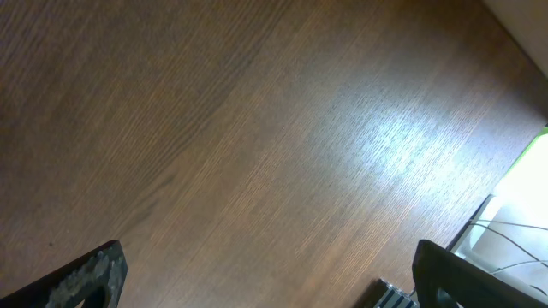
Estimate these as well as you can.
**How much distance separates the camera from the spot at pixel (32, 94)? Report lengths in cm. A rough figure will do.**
Approximately 27 cm.

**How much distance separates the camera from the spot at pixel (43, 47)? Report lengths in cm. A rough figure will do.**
Approximately 26 cm.

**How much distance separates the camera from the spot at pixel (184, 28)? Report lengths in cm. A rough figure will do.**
Approximately 28 cm.

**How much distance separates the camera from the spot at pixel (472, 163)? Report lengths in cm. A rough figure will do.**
Approximately 38 cm.

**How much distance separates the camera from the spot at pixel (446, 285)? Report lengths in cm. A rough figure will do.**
Approximately 8 cm.

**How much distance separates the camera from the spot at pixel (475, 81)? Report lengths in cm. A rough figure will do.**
Approximately 35 cm.

